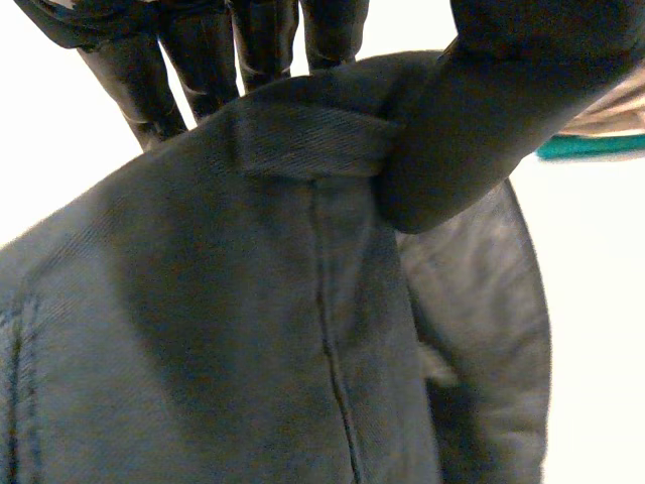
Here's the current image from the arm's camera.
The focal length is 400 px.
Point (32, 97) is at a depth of 51 centimetres.
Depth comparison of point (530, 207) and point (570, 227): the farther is point (530, 207).
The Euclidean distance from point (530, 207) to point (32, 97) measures 68 centimetres.
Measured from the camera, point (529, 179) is 62 centimetres away.
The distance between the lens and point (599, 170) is 53 centimetres.
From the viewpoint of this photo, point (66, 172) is 54 centimetres away.
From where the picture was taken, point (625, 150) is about 51 centimetres away.
